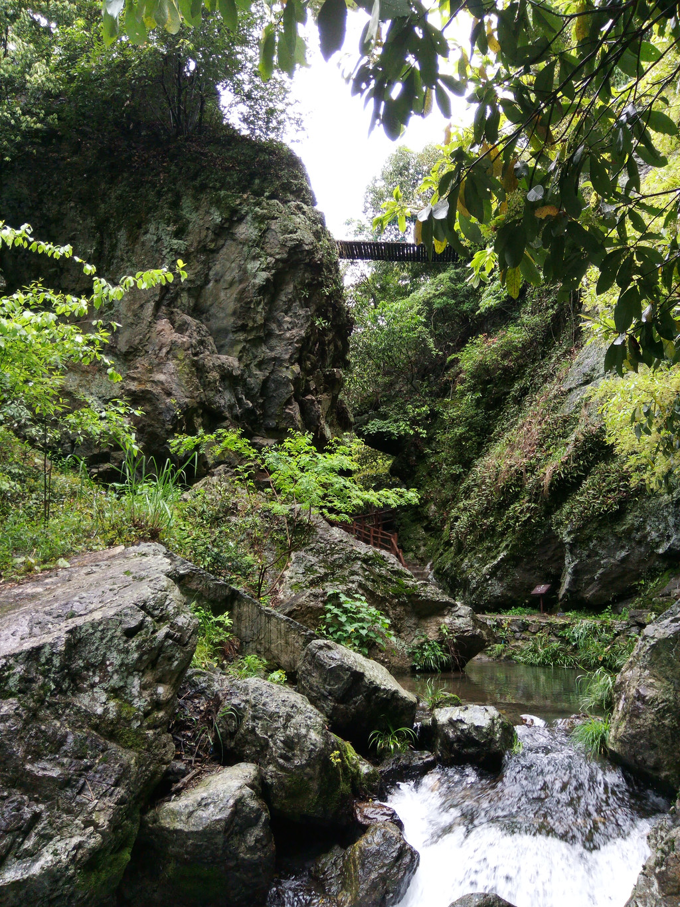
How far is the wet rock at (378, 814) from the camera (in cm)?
346.5
